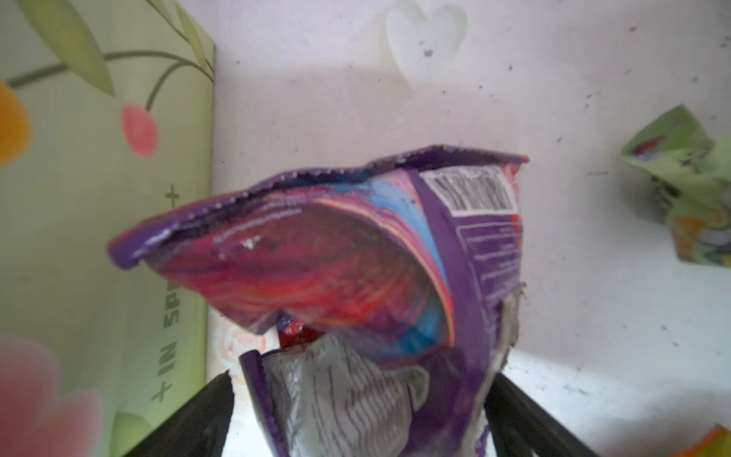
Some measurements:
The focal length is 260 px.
- How far away does the spot at (458, 85) sit from the point where this was shot? [metres]
- 0.107 m.
- Taking 0.061 m as the threshold, is the spot at (534, 109) beyond it from the camera?
- Yes.
- how far apart the spot at (380, 30) and the spot at (103, 168)
[metres]
- 0.110 m.
- Has the spot at (391, 16) got more than 0.056 m of space between it and the camera?
- Yes.
- How far is the spot at (663, 101) from the spot at (391, 16)? [metres]
- 0.109 m.
- The spot at (380, 30) is it farther from camera than the spot at (103, 168)?
- Yes.
- distance from camera to the spot at (338, 157)? [metres]
- 0.117 m.
